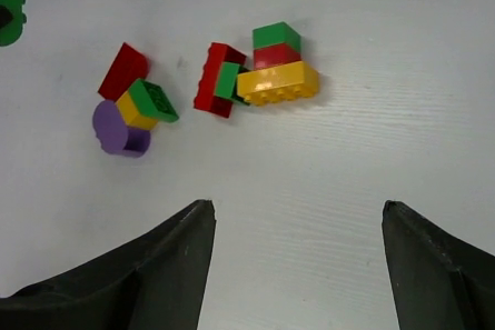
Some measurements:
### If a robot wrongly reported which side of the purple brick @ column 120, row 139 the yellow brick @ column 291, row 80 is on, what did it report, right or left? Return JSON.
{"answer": "left"}

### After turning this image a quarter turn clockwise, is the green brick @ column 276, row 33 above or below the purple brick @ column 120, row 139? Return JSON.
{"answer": "below"}

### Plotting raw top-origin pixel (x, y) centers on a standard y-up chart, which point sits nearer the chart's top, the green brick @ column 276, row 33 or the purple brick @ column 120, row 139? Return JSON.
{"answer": "the purple brick"}

